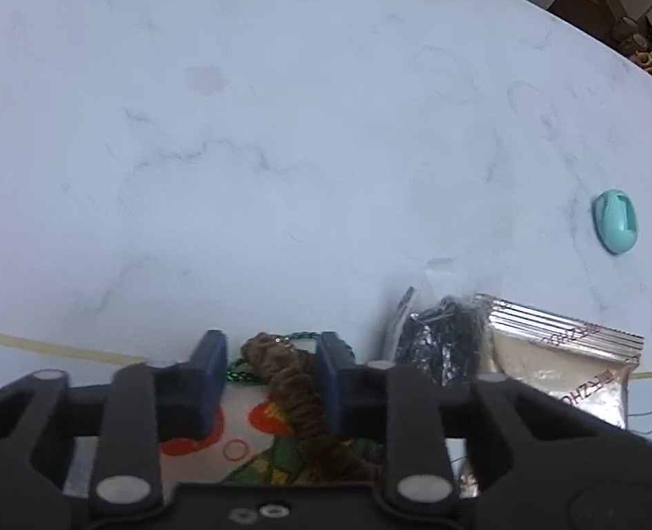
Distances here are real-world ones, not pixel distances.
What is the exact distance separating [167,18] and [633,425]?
33.8 centimetres

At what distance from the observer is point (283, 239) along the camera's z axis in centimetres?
20.8

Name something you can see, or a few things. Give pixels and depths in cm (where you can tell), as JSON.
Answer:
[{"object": "brown braided ring", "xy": [287, 373]}, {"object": "marble table", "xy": [219, 44], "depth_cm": 23.1}]

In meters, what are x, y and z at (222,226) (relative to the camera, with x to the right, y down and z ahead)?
(-0.041, -0.015, 0.200)

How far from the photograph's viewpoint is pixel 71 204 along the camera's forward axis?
18.0 centimetres

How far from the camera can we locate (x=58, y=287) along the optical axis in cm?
16.8

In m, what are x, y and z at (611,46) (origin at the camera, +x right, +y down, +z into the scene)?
(1.369, -0.979, 1.972)

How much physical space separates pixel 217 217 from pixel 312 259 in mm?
42

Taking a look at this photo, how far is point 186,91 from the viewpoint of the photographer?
215 millimetres

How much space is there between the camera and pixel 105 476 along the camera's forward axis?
0.199 feet

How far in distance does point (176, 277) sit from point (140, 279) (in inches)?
0.53

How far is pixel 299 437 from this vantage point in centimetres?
13.7

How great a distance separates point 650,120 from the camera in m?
0.37

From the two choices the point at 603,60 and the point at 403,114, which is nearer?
the point at 403,114

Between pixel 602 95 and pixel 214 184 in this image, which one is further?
pixel 602 95

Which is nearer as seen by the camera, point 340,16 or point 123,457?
point 123,457

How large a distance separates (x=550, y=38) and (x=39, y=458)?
1.370 ft

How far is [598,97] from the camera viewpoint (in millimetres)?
346
